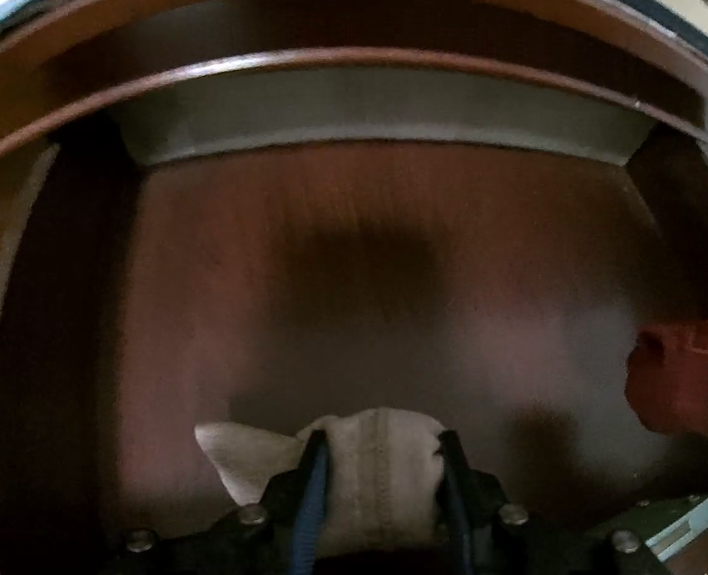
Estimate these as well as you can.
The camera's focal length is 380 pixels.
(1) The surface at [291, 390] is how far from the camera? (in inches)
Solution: 5.4 in
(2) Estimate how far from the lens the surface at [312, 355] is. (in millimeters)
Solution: 145 mm
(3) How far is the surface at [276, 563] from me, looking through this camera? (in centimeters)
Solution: 5.8 cm
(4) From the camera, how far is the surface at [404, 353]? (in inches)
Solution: 5.8 in
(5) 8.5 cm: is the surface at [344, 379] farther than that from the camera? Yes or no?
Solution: yes
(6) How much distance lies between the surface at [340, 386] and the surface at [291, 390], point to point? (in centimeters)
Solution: 1.8 cm
